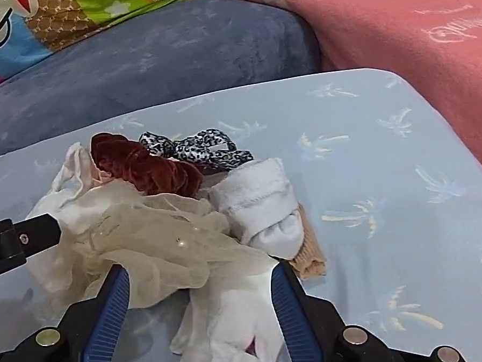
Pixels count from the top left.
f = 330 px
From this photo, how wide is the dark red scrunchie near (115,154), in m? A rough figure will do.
Around 0.02 m
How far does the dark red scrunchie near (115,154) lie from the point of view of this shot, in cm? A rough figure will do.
Around 21 cm
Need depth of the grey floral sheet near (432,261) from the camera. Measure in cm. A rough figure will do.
Around 19 cm
